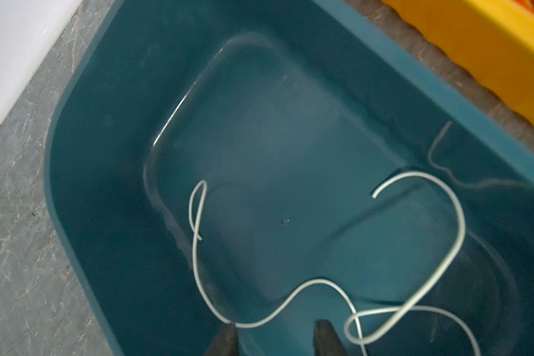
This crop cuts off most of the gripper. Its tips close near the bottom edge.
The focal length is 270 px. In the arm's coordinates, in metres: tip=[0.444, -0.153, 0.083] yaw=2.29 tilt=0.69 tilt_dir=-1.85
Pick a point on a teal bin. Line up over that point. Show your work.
Teal bin: at (237, 83)
Where the gripper would land: (314, 291)
Offset right in the image ~ -0.047 m
Offset up in the image ~ 0.122 m
Image right, in the arm's axes = (cos(yaw), sin(yaw)) = (cos(2.29), sin(2.29)) = (-0.659, 0.752)
Image up, in the arm's axes = (-sin(yaw), cos(yaw)) = (-0.752, -0.659)
Move = offset right * image right + offset up * image up = -0.047 * (-0.659, 0.752) + 0.122 * (-0.752, -0.659) = (-0.061, -0.116) m
Target = tip + move = (0.444, -0.153) + (-0.061, -0.116) = (0.383, -0.269) m
Length of the move = sqrt((-0.061)**2 + (-0.116)**2) = 0.131 m
Lined up already (within 0.02 m)? 0.131 >= 0.02, so no
